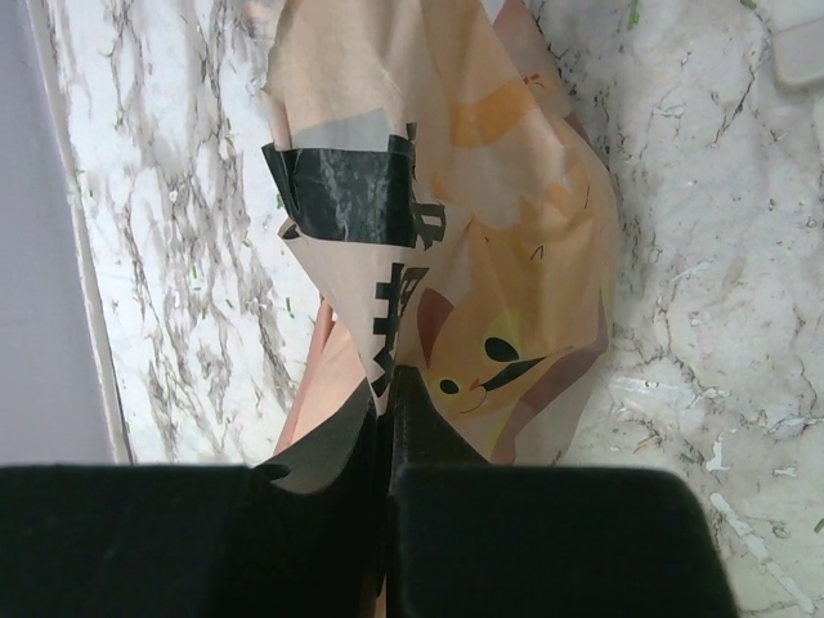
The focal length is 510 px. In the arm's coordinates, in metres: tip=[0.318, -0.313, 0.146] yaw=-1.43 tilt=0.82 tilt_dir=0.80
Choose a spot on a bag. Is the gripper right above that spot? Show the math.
Bag: pixel (447, 193)
Where the gripper would land: (542, 297)
Gap right in the picture: about 0.016 m, ignoring height (the point only appears left of the landing spot because of the viewpoint)
Gap up in the picture: about 0.052 m
Picture right, in the arm's axes = (cos(yaw), sin(yaw)) = (cos(-1.43), sin(-1.43)) = (0.140, -0.990)
Picture up, in the arm's axes = (-sin(yaw), cos(yaw)) = (0.990, 0.140)
Move = gap right * picture right + gap up * picture up = 0.016 * (0.140, -0.990) + 0.052 * (0.990, 0.140) = (0.054, -0.009) m
Target = tip + move = (0.318, -0.313) + (0.054, -0.009) = (0.372, -0.322) m
Distance to move = sqrt(0.054^2 + (-0.009)^2) = 0.055 m
Lined up (within 0.02 m)? 0.055 >= 0.02, so no
